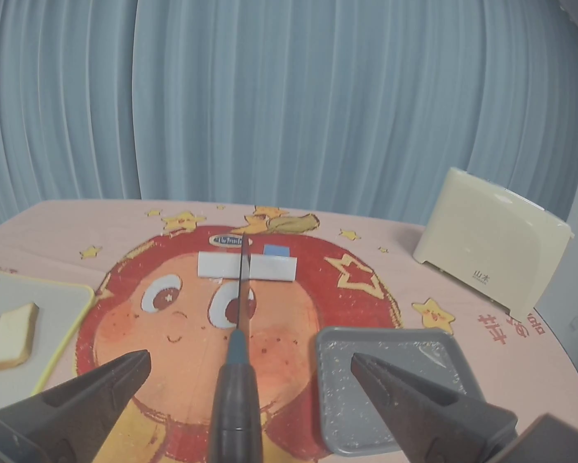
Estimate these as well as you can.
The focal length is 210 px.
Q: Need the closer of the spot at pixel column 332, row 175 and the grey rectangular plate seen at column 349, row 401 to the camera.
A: The grey rectangular plate seen at column 349, row 401 is the nearer one.
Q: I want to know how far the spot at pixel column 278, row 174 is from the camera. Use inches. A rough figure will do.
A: Its depth is about 36 in.
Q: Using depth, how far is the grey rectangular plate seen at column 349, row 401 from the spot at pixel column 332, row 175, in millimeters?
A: Around 908 mm, point to point.
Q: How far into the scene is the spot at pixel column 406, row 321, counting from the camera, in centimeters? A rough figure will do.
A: Close to 22 cm.
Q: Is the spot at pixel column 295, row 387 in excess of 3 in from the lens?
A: Yep.
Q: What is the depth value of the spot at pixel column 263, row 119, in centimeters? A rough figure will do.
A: Estimated at 82 cm.
